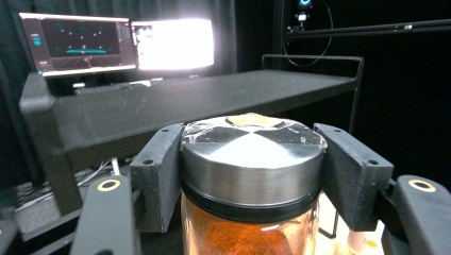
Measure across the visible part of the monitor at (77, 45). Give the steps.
Real span ≈ 34.1 cm
Edge pixels: (77, 16), (77, 73)
Span in the image = 73 - 16 = 57 px
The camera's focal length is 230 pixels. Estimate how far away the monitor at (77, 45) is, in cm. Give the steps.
Depth = focal length × real span / span in the image = 230 × 34.1 / 57 = 137.6 cm
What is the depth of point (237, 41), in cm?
194.7
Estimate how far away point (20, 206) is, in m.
1.539
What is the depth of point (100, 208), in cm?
6.1
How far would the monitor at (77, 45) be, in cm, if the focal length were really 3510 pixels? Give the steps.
Depth = focal length × real span / span in the image = 3510 × 34.1 / 57 = 2099.8 cm
